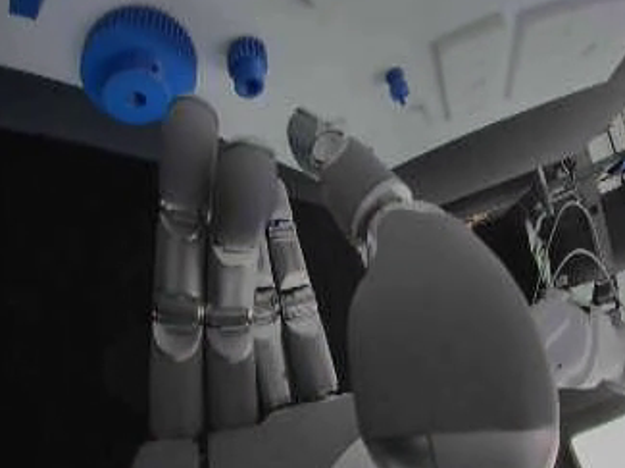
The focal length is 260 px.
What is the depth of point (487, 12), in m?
0.123
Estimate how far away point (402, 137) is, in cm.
26.4
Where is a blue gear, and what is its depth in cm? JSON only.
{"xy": [135, 62], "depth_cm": 8.2}
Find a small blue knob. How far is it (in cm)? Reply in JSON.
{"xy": [247, 66], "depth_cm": 11.1}
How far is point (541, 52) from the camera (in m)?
0.154
